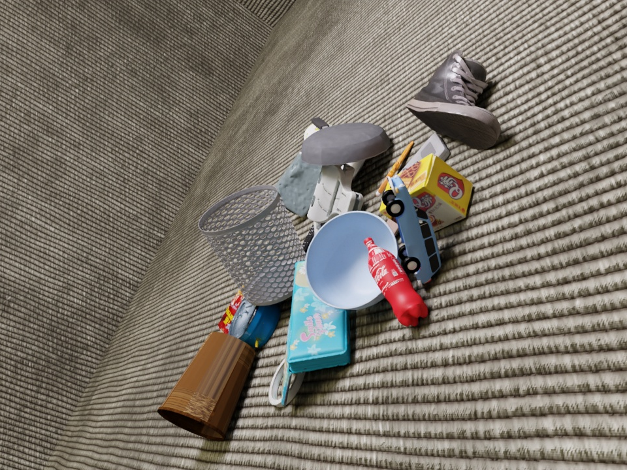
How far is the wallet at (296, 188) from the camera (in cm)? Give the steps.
Edge pixels: (315, 164), (290, 211)
Actual size ≈ 12.0 cm
Size in the image = √((315 − 290)² + (211 − 164)²) = 53 px
Focal length ≈ 600 px
Depth = focal length × actual size ÷ size in the image = 600 × 12.0 ÷ 53 = 135.8 cm
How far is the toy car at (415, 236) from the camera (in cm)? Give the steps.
Edge pixels: (394, 176), (429, 280)
Actual size ≈ 14.8 cm
Size in the image = √((429 − 394)² + (280 − 176)²) = 110 px
Depth = focal length × actual size ÷ size in the image = 600 × 14.8 ÷ 110 = 80.7 cm
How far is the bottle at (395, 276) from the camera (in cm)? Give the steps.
Edge pixels: (365, 238), (418, 322)
Actual size ≈ 13.4 cm
Size in the image = √((418 − 365)² + (322 − 238)²) = 99 px
Depth = focal length × actual size ÷ size in the image = 600 × 13.4 ÷ 99 = 81.2 cm
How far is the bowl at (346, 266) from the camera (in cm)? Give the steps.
Edge pixels: (351, 211), (351, 309)
Actual size ≈ 14.9 cm
Size in the image = 309 − 211 = 98 px
Depth = focal length × actual size ÷ size in the image = 600 × 14.9 ÷ 98 = 91.2 cm
